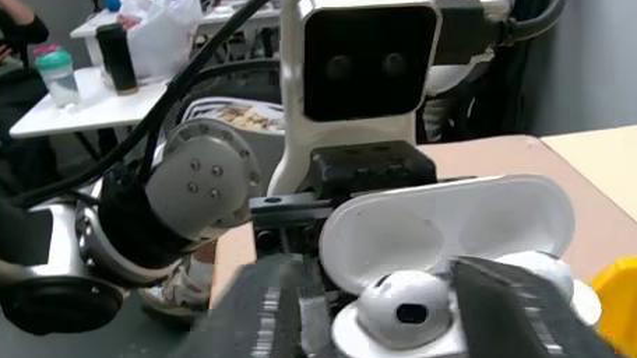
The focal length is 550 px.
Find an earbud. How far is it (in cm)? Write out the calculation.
Position in the image: (404, 311)
Edge pixels: (400, 271), (408, 349)
Span in the image = √((408 - 400)² + (349 - 271)²) = 78 px
Real span ≈ 1.6 cm
Depth = focal length × real span / span in the image = 550 × 1.6 / 78 = 11.3 cm
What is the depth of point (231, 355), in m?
0.065
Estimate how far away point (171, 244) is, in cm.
29.5
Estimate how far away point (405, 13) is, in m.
0.158
